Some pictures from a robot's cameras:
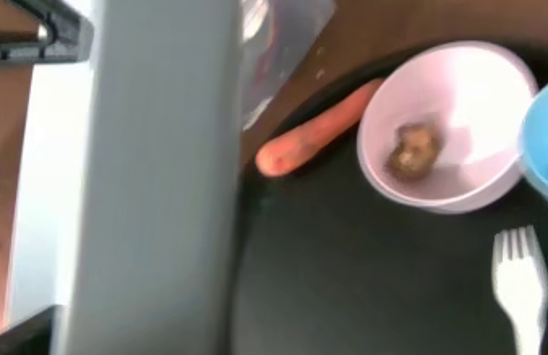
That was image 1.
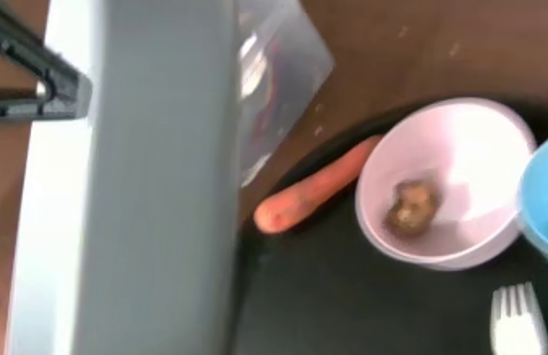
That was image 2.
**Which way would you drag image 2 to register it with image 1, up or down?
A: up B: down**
A

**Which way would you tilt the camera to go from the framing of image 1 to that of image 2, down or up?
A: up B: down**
A

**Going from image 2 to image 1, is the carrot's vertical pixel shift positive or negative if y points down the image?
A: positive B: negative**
B

